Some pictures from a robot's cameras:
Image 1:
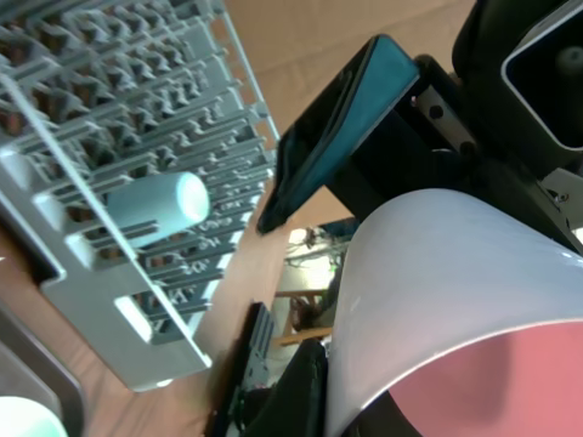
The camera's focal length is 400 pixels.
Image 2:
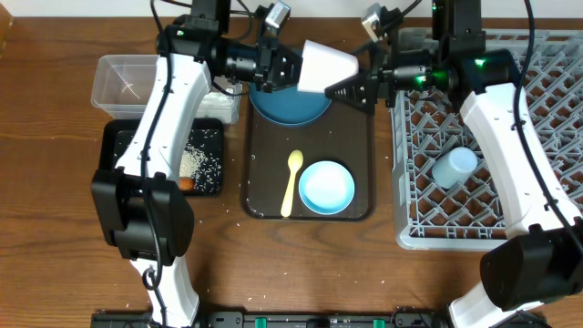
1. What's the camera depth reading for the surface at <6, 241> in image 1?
About 35.0 centimetres.
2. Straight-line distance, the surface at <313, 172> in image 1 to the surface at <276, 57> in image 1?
About 76.4 centimetres.
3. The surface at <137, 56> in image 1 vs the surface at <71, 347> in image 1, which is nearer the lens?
The surface at <71, 347> in image 1.
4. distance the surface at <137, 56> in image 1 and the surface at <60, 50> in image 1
About 13.7 centimetres.
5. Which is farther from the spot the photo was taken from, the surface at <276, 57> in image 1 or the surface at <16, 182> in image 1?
The surface at <276, 57> in image 1.
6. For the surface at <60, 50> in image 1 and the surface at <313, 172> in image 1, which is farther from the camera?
The surface at <60, 50> in image 1.
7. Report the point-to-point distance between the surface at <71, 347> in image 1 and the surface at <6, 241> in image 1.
About 11.2 centimetres.
